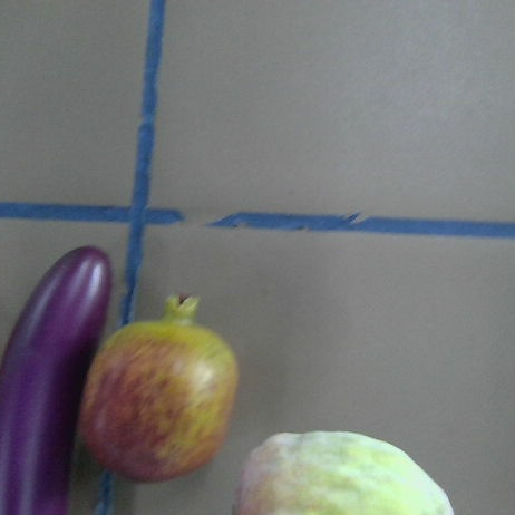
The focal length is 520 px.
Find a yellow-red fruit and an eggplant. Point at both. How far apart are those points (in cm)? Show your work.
Yellow-red fruit: at (162, 381), depth ≈ 22.6 cm
Eggplant: at (55, 339), depth ≈ 26.3 cm
Gap across the image ≈ 6.5 cm
Depth gap = 26.3 - 22.6 = 3.7 cm
Total distance = sqrt(gap across the image^2 + depth gap^2) = sqrt(6.5^2 + 3.7^2) = 7.5 cm
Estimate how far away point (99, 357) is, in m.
0.24
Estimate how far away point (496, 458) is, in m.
0.29
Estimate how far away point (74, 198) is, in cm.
31.4
